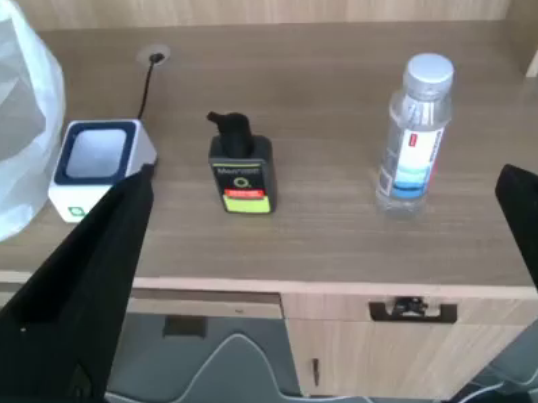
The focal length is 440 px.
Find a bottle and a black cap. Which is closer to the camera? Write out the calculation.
Bottle: at (419, 107), depth ≈ 35.1 cm
Black cap: at (233, 123), depth ≈ 41.2 cm
Compare the depths: 35.1 < 41.2
Answer: bottle
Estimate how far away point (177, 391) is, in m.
1.073
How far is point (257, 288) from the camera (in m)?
0.488
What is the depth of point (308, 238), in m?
0.501
